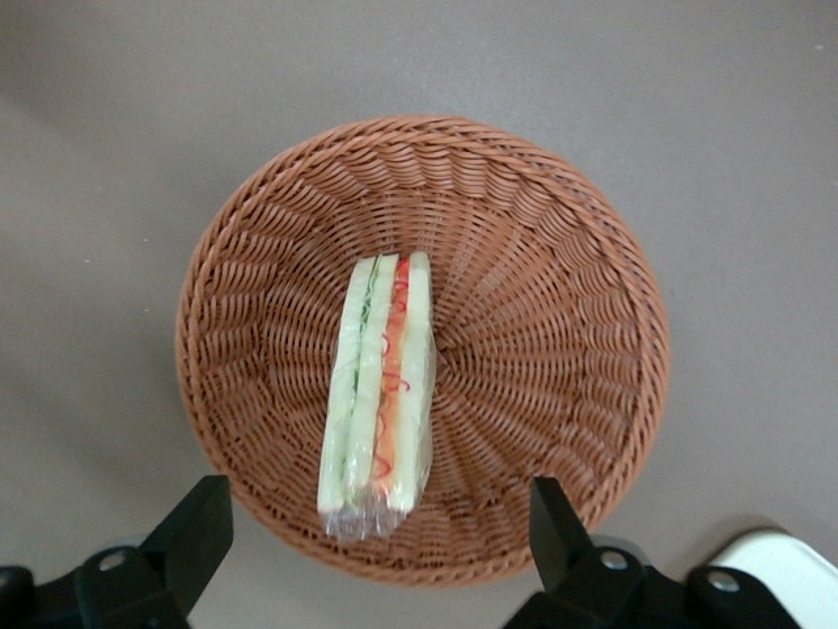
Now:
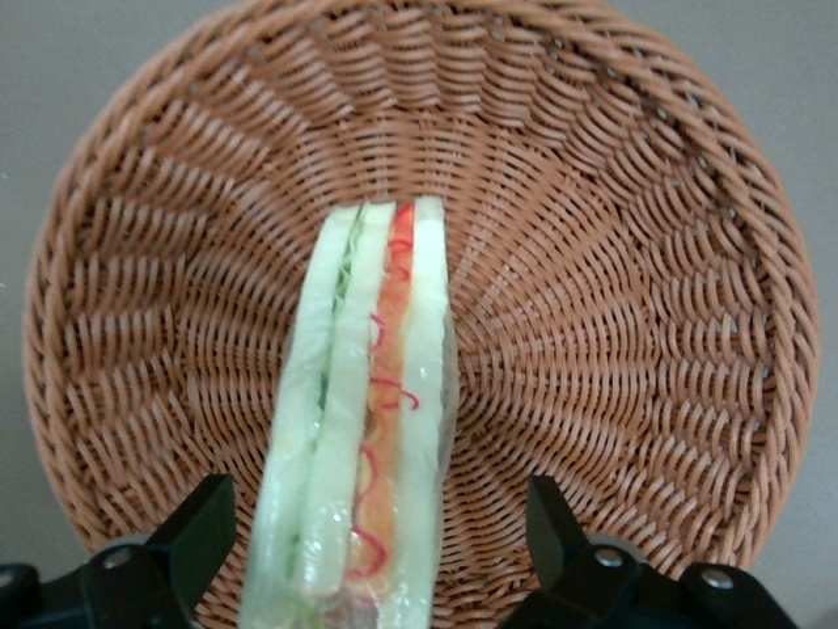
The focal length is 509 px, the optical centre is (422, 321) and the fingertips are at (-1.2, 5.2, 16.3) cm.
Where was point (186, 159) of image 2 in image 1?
[265, 233]
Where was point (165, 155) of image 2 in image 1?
[253, 234]
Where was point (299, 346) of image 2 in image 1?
[341, 354]
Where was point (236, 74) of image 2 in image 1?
[295, 185]
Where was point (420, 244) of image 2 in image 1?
[413, 286]
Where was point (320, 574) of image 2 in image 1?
[357, 477]
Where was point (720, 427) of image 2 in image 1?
[617, 395]
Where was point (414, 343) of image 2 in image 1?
[408, 351]
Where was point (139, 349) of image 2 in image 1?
[239, 351]
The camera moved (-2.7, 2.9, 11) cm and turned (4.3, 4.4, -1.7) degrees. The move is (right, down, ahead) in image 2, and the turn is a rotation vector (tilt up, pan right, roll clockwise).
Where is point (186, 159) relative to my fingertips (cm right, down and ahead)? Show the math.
Match in image 1: (265, 233)
Lens distortion: small
Corrected for the turn = (265, 233) rotated by (-4.3, -4.4, 1.7) degrees = (225, 265)
Disparity in y = 265 - 159 = 106 px
Pixels from centre = 265 - 321 = -56 px
Depth = (focal length * move down - pixels from centre * move ahead) / disparity = (509 * 2.9 - (-56) * 11) / 106 = (1476.1 - (-616)) / 106 = 2092.1 / 106 = 19.7 cm
Right of the camera ≈ -9.3 cm
Down from the camera ≈ -6.4 cm
Offset = (right, down, depth) - fingertips = (-9.3, -6.4, 19.7) - (-1.2, 5.2, 16.3) = (-8.1, -11.6, 3.4) cm
Between the fingers? no
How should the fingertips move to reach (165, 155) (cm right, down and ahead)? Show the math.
Match in image 1: (253, 234)
Lens distortion: small
Corrected for the turn = (253, 234) rotated by (-4.3, -4.4, 1.7) degrees = (213, 265)
Disparity in y = 265 - 155 = 110 px
Pixels from centre = 265 - 321 = -56 px
Depth = (focal length * move down - pixels from centre * move ahead) / disparity = (509 * 2.9 - (-56) * 11) / 110 = (1476.1 - (-616)) / 110 = 2092.1 / 110 = 19.0 cm
Right of the camera = (x - centre x) * depth / focal length = (165 - 422) * 19.0 / 509 = -9.6 cm
Down from the camera = (y - centre y) * depth / focal length = (155 - 321) * 19.0 / 509 = -6.2 cm
Offset = (right, down, depth) - fingertips = (-9.6, -6.2, 19.0) - (-1.2, 5.2, 16.3) = (-8.4, -11.4, 2.7) cm
Between the fingers? no
